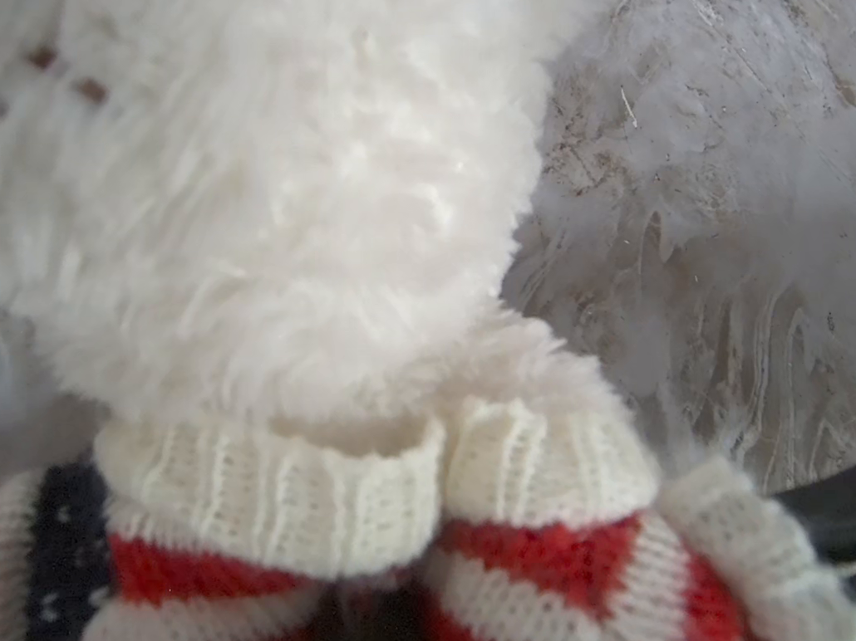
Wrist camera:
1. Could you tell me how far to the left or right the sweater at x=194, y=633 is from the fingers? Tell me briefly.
Best guess: 2.2 centimetres to the left.
